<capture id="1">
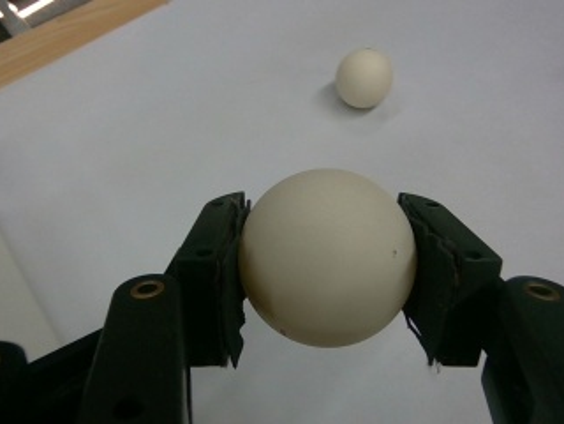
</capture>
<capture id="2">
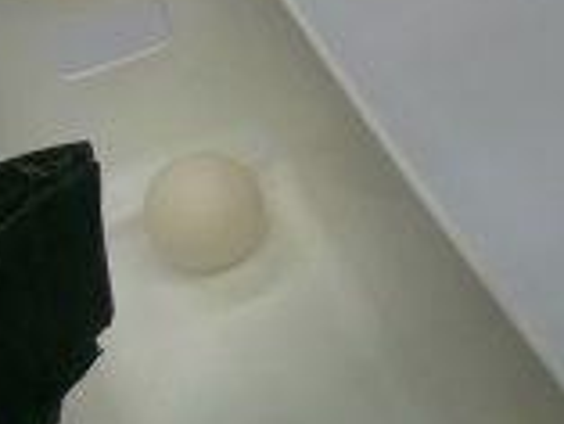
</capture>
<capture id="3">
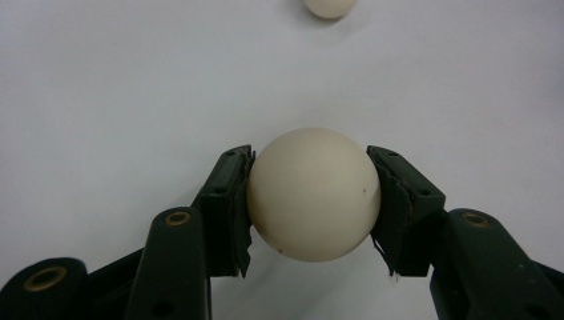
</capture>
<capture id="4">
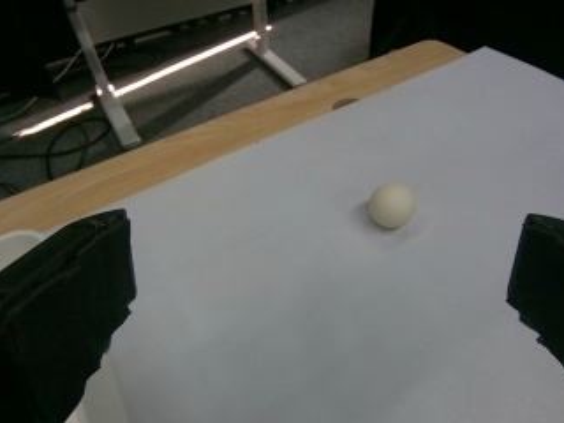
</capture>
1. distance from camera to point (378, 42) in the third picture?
0.199 meters
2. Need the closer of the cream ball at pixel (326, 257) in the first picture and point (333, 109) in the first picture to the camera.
the cream ball at pixel (326, 257) in the first picture
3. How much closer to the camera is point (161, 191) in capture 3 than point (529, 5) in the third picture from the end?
0.198 meters
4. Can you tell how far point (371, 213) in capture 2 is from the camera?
0.224 meters
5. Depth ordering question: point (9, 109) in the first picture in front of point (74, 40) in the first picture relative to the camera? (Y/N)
Y
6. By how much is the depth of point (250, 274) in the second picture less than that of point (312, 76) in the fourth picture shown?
1.493 meters
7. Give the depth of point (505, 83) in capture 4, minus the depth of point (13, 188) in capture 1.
0.242 meters
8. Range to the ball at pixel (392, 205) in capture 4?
0.325 meters
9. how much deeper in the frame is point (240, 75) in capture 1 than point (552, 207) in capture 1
0.074 meters
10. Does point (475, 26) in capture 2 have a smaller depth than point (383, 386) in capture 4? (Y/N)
N
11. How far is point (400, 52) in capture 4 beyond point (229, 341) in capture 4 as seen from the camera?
0.330 meters
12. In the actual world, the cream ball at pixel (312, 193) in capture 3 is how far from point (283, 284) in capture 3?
0.077 meters
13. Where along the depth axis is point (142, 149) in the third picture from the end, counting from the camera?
0.306 meters
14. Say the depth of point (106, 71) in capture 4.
1.851 meters
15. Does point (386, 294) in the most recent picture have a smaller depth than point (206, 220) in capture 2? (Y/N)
N
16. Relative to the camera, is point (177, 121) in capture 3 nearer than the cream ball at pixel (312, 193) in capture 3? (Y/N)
N
